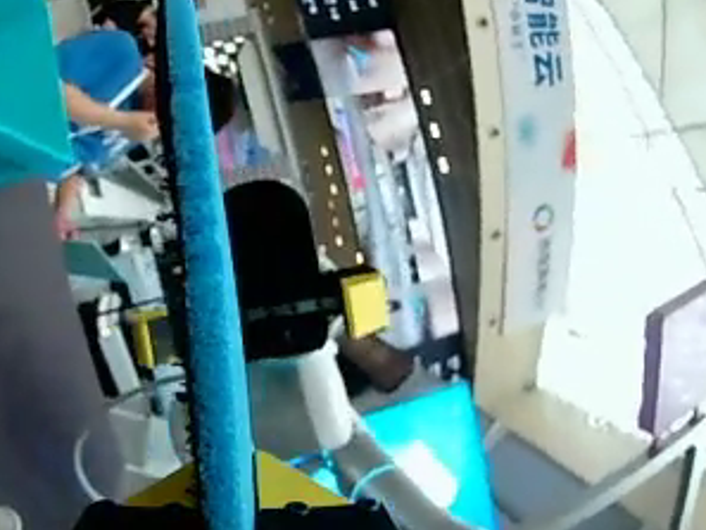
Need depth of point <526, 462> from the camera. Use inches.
About 139.7 inches
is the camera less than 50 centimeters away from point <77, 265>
No
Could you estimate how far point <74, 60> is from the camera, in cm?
About 114.9 centimeters
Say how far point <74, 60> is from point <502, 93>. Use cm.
About 576.1 centimeters
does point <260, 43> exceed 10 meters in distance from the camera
No
